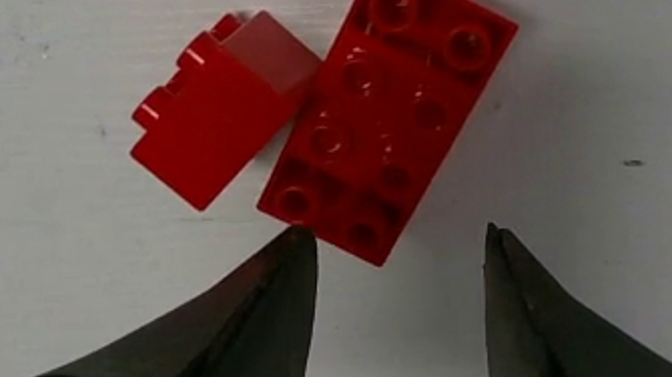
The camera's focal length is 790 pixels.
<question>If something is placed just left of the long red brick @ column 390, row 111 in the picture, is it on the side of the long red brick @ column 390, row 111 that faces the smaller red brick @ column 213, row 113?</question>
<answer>Yes.</answer>
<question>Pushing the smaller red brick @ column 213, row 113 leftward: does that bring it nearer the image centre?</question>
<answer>No.</answer>
